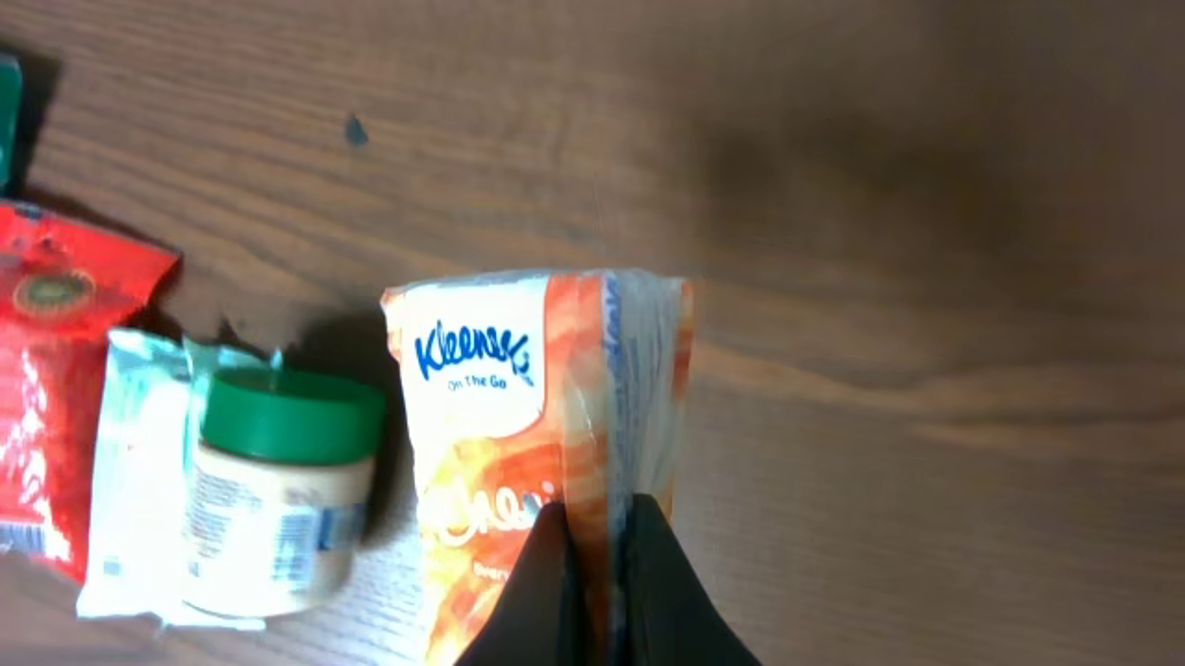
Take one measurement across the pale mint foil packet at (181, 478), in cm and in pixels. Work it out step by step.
True span ≈ 13.0 cm
Opposite edges: (169, 623), (194, 343)
Apparent span = √((194 - 169)² + (623 - 343)²) = 281 px
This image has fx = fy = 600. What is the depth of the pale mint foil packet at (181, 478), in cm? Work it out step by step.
Depth = focal length · true span / apparent span = 600 · 13.0 / 281 = 27.8 cm
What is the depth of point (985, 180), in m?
0.25
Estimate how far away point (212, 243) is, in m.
0.28
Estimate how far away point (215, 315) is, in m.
0.28
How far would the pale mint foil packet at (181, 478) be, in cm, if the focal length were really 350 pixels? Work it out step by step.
Depth = focal length · true span / apparent span = 350 · 13.0 / 281 = 16.2 cm
